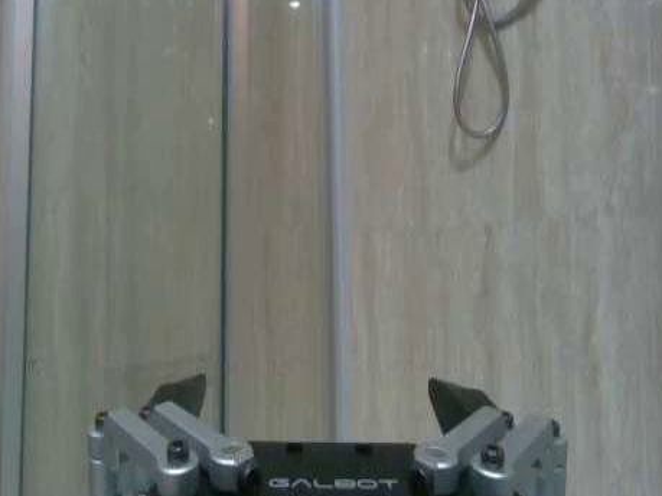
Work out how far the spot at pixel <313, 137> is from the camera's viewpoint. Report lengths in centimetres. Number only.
40.6

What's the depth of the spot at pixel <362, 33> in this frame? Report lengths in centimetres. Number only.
128.0

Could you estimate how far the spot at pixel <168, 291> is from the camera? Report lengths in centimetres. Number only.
46.3

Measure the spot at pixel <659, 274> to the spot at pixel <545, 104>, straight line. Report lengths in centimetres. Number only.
33.8

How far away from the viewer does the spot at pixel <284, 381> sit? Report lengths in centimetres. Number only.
39.9

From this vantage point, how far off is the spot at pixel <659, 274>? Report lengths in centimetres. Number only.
94.1

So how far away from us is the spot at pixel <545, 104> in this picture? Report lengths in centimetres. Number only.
106.3

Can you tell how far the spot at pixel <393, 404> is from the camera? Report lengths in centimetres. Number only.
115.2

